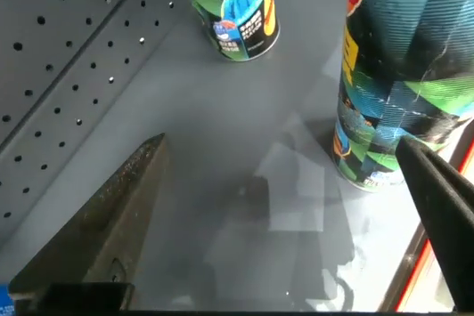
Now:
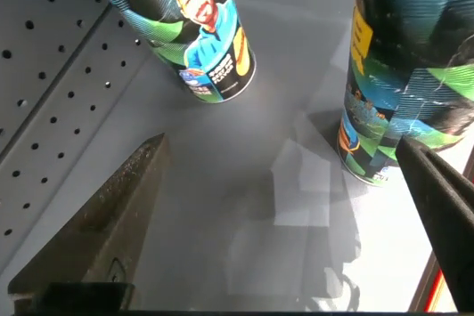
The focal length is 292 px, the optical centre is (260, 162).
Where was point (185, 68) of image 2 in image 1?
[220, 20]
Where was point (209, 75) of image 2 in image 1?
[240, 29]
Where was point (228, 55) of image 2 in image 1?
[258, 12]
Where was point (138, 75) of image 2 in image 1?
[169, 35]
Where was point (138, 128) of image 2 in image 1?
[168, 81]
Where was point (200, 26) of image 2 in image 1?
out of view
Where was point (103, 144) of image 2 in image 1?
[134, 95]
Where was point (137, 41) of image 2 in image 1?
[170, 4]
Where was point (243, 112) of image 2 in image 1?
[266, 69]
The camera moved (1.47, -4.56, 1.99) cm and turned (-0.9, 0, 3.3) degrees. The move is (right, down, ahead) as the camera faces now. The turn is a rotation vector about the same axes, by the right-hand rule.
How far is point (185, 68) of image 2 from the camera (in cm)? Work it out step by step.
In image 1: (220, 20)
Lens distortion: small
With the camera's turn undone = (220, 20) rotated by (0.9, 0, -3.3) degrees = (211, 17)
Shift in y = 17 − 68 = -51 px
Pixels from centre = 17 − 162 = -145 px
Depth = (focal length × move down − pixels from centre × move ahead) / shift = (292 × (-4.56) − (-145) × 1.99) / (-51) = (-1331.52 − (-288.55)) / (-51) = -1042.97 / (-51) = 20.5 cm
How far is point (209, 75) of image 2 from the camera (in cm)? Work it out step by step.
In image 1: (240, 29)
Lens distortion: small
With the camera's turn undone = (240, 29) rotated by (0.9, 0, -3.3) degrees = (232, 25)
Shift in y = 25 − 75 = -50 px
Pixels from centre = 25 − 162 = -137 px
Depth = (focal length × move down − pixels from centre × move ahead) / shift = (292 × (-4.56) − (-137) × 1.99) / (-50) = (-1331.52 − (-272.63)) / (-50) = -1058.89 / (-50) = 21.2 cm
